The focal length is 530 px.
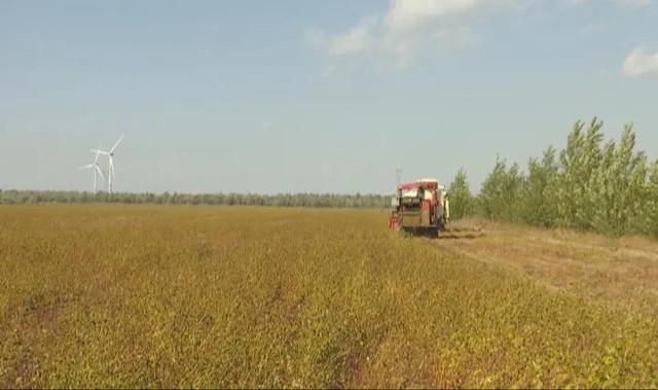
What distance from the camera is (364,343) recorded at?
5094 millimetres

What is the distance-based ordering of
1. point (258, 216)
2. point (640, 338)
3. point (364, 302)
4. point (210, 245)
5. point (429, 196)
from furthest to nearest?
1. point (258, 216)
2. point (429, 196)
3. point (210, 245)
4. point (364, 302)
5. point (640, 338)

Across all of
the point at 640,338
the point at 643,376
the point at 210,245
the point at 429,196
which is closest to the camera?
the point at 643,376

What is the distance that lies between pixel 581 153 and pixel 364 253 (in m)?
18.6

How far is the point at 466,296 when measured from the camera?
7.00 metres

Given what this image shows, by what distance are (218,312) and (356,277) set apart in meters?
3.02

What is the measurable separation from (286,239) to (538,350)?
44.5 feet

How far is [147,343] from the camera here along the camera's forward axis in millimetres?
4789

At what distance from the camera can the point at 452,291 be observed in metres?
7.39

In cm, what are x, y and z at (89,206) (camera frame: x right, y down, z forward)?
(-3042, 144, 6719)

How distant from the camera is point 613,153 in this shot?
2448 centimetres

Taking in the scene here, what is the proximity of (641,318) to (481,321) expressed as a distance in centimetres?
220

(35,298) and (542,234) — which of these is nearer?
(35,298)

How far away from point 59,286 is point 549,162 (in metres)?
28.4

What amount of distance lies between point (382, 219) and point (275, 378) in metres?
37.1

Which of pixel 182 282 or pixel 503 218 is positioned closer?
pixel 182 282

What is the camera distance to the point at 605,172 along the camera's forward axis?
23.3 metres

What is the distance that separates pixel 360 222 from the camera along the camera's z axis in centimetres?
3306

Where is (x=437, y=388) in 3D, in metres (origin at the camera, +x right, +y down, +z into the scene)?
(0.84, 1.49, 4.07)

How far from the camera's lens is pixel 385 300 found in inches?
263

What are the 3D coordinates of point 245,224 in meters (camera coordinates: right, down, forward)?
(-4.42, 1.57, 27.84)

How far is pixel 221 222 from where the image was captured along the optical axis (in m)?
29.9

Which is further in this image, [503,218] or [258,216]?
[258,216]
